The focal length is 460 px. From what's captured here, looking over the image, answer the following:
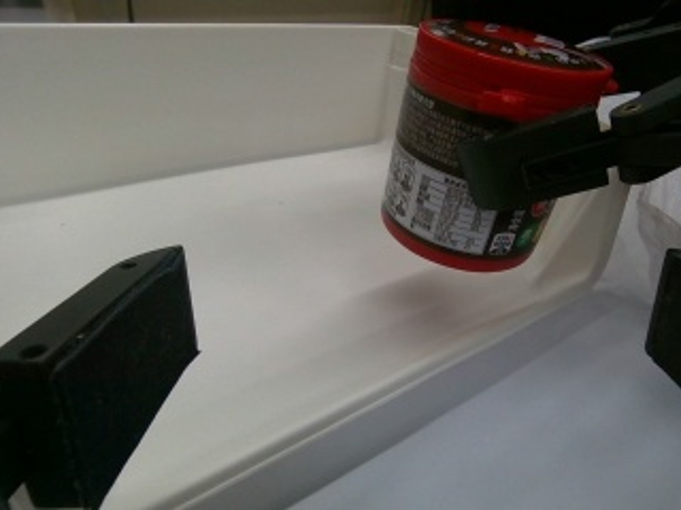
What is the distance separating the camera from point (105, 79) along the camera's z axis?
0.786 ft

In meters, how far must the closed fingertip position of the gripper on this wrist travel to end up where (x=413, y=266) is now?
0.136

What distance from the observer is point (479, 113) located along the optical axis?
0.137 m

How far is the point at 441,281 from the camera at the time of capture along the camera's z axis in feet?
0.778

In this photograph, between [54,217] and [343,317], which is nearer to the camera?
[343,317]

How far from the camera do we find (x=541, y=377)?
7.79 inches

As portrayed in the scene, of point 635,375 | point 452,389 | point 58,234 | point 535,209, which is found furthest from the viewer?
point 58,234

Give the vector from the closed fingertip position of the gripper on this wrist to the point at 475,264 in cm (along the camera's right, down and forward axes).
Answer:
(3.1, 0.1, 5.4)

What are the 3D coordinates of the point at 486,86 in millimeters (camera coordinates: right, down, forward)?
(43, -50, 134)

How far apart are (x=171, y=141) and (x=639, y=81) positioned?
234 mm

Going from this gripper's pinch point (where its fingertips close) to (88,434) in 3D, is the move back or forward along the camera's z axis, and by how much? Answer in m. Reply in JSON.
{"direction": "back", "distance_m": 0.050}

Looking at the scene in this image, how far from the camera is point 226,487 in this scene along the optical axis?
0.436 feet

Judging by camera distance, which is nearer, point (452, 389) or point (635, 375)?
point (452, 389)

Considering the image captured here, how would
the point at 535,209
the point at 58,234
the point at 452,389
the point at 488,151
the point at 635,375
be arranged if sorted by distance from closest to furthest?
the point at 488,151 → the point at 535,209 → the point at 452,389 → the point at 635,375 → the point at 58,234

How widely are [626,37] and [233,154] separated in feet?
0.716

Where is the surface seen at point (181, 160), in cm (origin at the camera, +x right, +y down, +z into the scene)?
(-9.3, -5.6, 28.0)

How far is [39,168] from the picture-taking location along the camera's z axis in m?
0.244

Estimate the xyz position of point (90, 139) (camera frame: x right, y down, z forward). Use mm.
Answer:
(-130, -60, 249)

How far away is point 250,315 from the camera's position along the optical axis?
20.7 cm

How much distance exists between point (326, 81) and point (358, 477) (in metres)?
0.241

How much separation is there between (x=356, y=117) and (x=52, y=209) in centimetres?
19.6

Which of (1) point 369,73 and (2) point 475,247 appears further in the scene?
(1) point 369,73

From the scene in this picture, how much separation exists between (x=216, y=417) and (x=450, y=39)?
15.1 cm

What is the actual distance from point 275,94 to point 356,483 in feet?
0.746

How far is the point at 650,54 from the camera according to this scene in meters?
0.157

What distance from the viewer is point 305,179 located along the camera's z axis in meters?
0.297

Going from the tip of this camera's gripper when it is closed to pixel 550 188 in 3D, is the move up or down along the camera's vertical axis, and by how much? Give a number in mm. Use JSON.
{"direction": "up", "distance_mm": 22}
